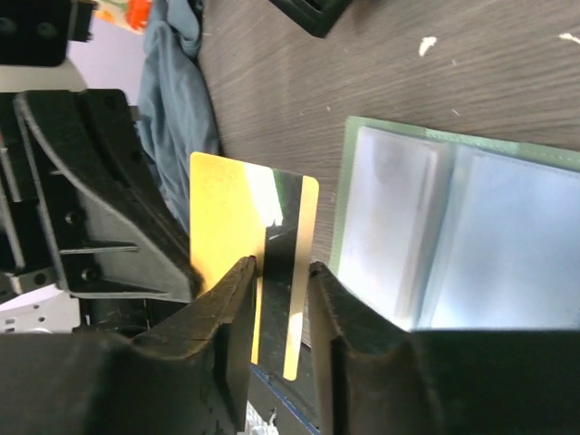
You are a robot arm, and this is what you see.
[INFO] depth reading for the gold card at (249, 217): 142 millimeters
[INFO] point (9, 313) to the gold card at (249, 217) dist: 400 millimeters
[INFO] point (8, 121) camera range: 178 millimeters
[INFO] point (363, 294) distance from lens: 219 millimeters
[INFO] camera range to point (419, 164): 178 millimeters
